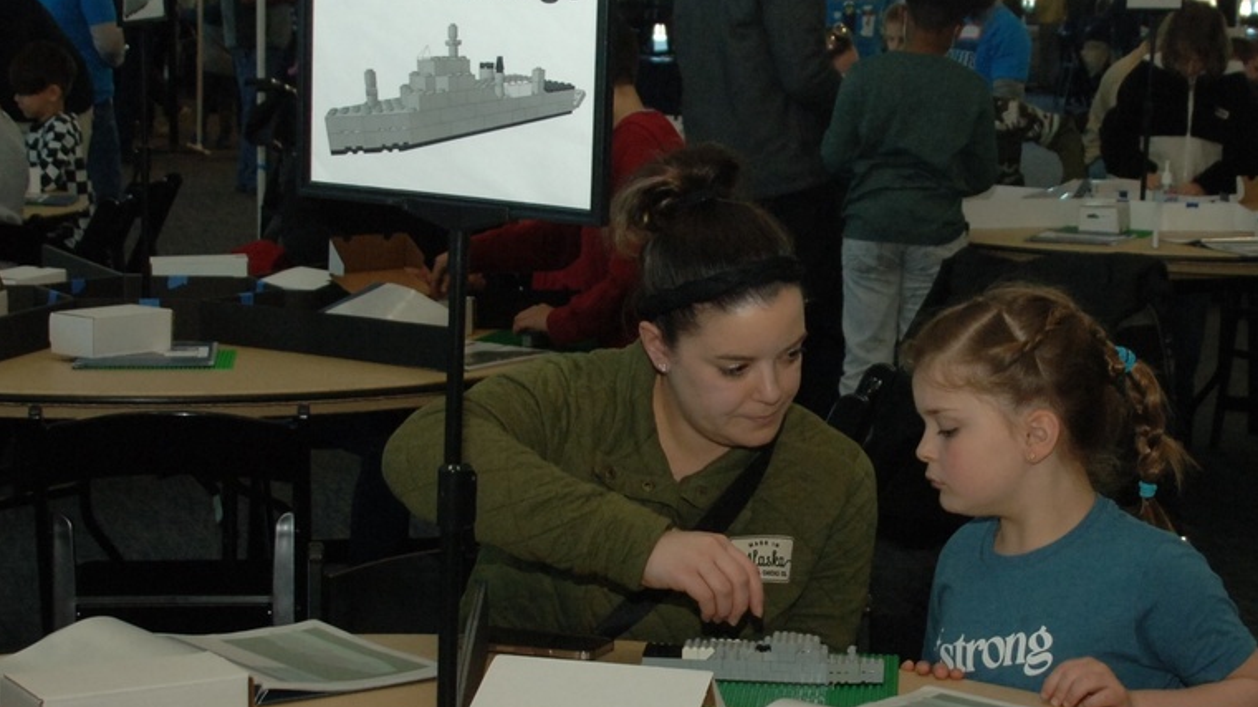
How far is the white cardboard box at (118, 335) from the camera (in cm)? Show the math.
Endpoints: (48, 336), (172, 326)
Real size ≈ 21.3 cm
Apparent size = √((172 − 48)² + (336 − 326)²) = 124 px
Focal length ≈ 2000 px
Distance = focal length × real size ÷ apparent size = 2000 × 21.3 ÷ 124 = 343.5 cm
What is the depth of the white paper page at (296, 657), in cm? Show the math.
Endpoints: (189, 639), (435, 674)
Real size ≈ 23.1 cm
Apparent size = √((435 − 189)² + (674 − 639)²) = 248 px
Distance = focal length × real size ÷ apparent size = 2000 × 23.1 ÷ 248 = 186.3 cm
